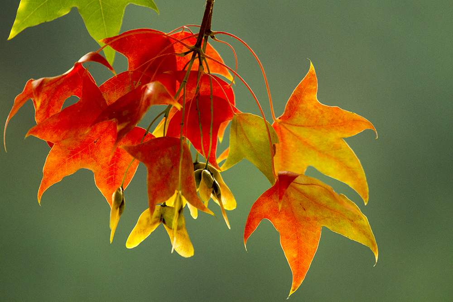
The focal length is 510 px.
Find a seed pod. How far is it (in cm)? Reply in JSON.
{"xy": [116, 210], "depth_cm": 24.0}
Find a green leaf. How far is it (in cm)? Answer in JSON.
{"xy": [251, 143], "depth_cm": 25.9}
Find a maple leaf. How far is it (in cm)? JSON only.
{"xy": [320, 136], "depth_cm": 28.1}
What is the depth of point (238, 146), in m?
0.263
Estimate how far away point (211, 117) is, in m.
0.268
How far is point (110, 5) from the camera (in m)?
0.287
